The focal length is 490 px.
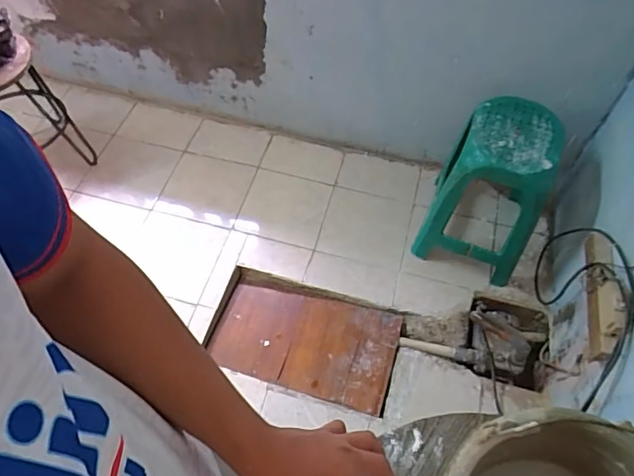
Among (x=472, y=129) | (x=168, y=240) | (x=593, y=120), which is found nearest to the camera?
(x=472, y=129)

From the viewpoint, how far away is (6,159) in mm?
284

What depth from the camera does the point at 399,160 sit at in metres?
1.905

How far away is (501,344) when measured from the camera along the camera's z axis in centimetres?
148.6

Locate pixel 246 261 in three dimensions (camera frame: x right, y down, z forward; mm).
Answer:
(-242, 81, 1695)

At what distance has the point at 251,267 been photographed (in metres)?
1.677

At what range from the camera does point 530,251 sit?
170.5cm

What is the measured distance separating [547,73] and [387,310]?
89.8 centimetres

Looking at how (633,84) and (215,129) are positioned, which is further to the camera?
(215,129)

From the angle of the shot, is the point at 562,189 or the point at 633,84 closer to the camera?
the point at 633,84

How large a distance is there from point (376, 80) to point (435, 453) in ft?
4.448

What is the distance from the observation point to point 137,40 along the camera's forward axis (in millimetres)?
1903

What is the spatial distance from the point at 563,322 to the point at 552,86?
736 mm

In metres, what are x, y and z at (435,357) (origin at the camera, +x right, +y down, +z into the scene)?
(0.368, 0.368, 1.523)

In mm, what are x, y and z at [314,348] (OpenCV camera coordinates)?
(-9, 346, 1541)

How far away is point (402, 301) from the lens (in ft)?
5.262

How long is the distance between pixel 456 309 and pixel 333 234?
1.589 ft

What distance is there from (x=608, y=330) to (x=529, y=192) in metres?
0.423

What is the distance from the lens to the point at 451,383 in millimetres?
1472

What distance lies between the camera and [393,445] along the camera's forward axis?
2.136 feet

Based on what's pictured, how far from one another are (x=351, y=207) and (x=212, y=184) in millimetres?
537

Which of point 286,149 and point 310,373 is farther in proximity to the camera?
point 286,149

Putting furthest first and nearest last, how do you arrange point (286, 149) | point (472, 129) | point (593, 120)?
point (286, 149) > point (593, 120) > point (472, 129)
